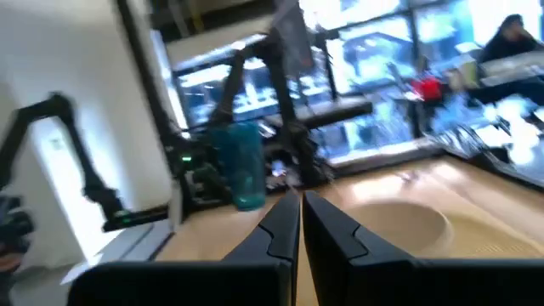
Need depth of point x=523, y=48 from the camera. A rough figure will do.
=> Roughly 256 cm.
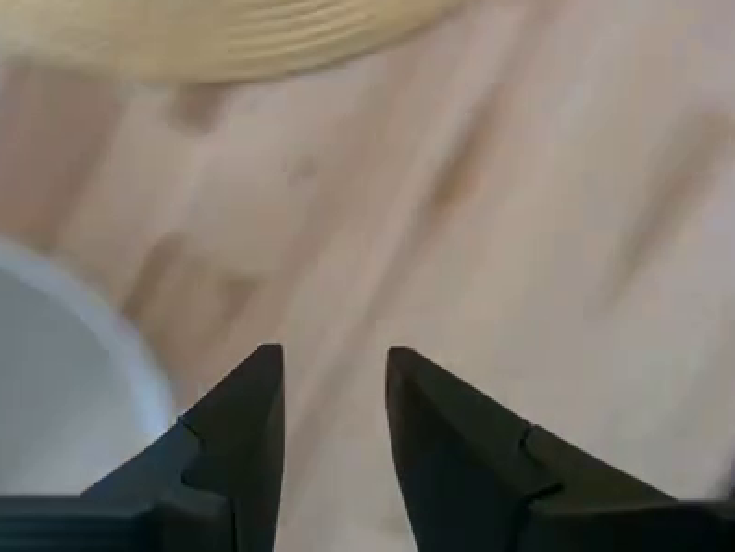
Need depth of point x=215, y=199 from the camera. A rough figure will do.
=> Roughly 23 cm.
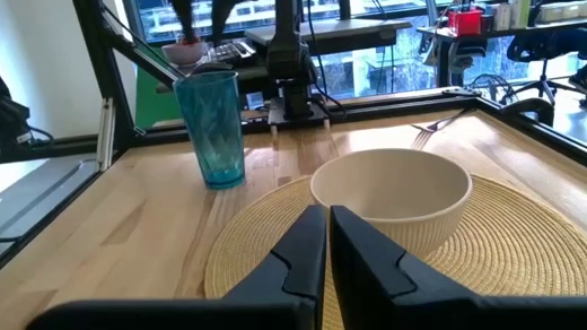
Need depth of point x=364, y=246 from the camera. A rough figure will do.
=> Roughly 8 cm.
